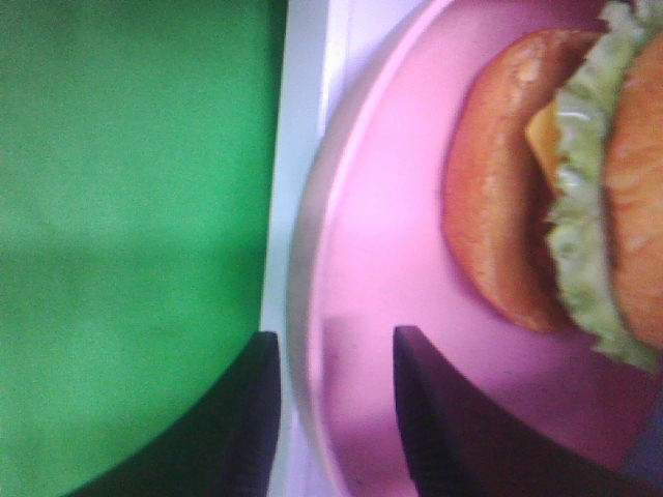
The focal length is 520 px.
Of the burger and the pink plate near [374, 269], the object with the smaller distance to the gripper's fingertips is the pink plate.
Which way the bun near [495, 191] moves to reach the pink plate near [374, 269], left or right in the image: left.
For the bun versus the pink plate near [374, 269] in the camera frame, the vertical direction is up.
